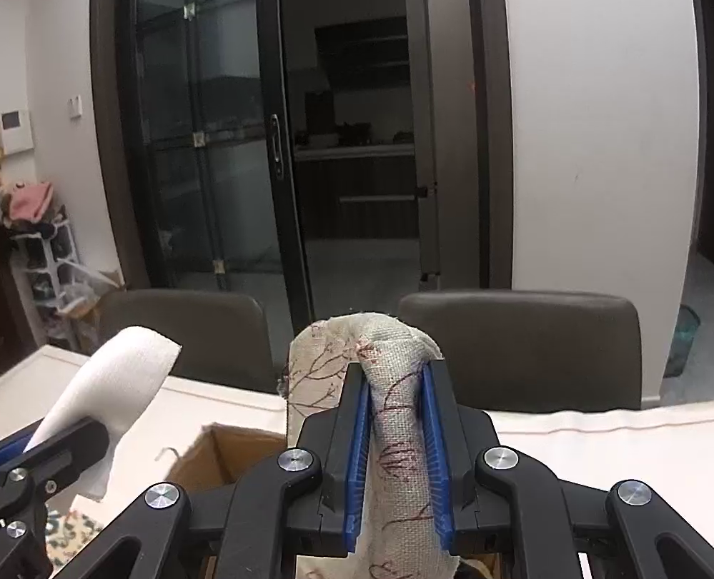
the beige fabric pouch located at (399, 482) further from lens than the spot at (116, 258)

nope

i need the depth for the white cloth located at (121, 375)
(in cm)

Roughly 15.8 centimeters.

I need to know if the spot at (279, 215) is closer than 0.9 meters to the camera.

nope

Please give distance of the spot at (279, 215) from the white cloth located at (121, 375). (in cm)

Just about 140.7 centimeters.

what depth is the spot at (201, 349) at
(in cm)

Approximately 69.1 centimeters.

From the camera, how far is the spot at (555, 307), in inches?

Maybe 22.2 inches.

